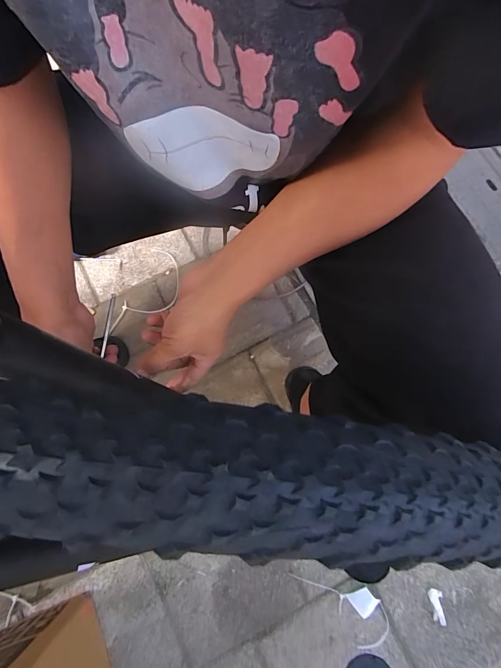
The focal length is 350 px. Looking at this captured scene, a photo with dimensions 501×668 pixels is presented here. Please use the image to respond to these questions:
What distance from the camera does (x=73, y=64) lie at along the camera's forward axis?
0.227m

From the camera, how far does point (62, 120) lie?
1.127ft

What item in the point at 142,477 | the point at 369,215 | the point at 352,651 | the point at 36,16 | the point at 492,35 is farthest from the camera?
the point at 352,651

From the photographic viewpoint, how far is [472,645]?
65.9cm

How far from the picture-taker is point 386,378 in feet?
1.088

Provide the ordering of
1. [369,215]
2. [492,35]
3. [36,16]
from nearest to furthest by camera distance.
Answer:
[492,35], [36,16], [369,215]

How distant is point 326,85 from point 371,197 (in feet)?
0.364

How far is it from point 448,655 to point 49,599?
2.506 ft

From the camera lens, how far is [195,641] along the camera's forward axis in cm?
67.3

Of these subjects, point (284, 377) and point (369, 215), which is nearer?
point (369, 215)

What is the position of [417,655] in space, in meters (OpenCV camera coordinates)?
(0.309, 0.595, 0.652)

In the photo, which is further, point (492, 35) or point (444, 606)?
point (444, 606)

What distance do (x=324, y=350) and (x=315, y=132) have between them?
1.903 ft

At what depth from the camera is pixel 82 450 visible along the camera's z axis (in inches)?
4.15

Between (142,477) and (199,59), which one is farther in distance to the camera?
(199,59)

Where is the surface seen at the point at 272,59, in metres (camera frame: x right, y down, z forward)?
(0.013, -0.154, 0.198)

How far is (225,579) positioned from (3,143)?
0.773m

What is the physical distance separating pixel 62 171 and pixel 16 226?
0.071m

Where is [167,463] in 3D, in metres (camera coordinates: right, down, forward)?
(-0.025, 0.039, 0.105)

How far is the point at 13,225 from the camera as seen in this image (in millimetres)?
334

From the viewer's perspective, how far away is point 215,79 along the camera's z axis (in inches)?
9.27

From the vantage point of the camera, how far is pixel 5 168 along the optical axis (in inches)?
12.49

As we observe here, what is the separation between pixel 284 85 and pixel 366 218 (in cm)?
13.8
